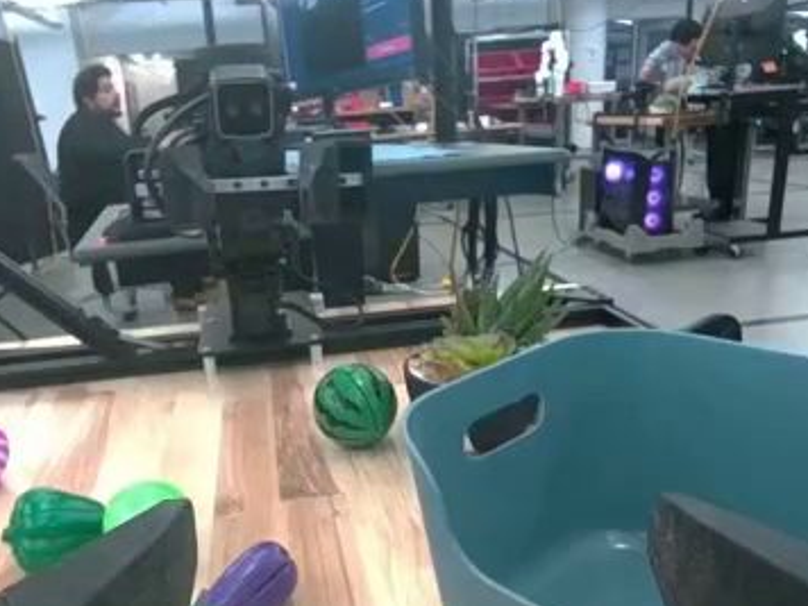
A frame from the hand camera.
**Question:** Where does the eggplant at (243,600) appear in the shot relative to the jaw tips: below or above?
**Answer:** below

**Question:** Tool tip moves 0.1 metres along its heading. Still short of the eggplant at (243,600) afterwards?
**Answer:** yes

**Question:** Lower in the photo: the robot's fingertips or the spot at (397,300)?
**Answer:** the robot's fingertips

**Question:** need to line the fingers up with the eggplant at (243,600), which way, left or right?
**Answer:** left

